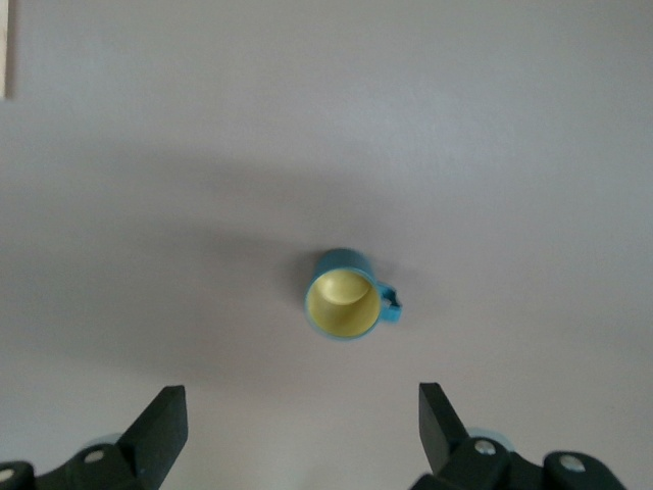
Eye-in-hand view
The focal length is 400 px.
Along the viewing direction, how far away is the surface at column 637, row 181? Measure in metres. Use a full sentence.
Along the camera's viewing axis, the surface at column 637, row 181 is 0.453 metres out.
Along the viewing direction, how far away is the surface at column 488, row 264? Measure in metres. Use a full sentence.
Along the camera's viewing axis, the surface at column 488, row 264 is 0.485 metres out.
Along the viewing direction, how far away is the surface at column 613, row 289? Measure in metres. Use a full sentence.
Along the camera's viewing axis, the surface at column 613, row 289 is 0.484 metres out.
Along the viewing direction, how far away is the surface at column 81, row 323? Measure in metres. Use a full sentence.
Along the camera's viewing axis, the surface at column 81, row 323 is 0.530 metres out.
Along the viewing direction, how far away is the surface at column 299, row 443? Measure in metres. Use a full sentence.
Along the camera's viewing axis, the surface at column 299, row 443 is 0.558 metres out.
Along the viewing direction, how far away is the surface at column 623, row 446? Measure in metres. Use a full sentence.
Along the camera's viewing axis, the surface at column 623, row 446 is 0.534 metres out.
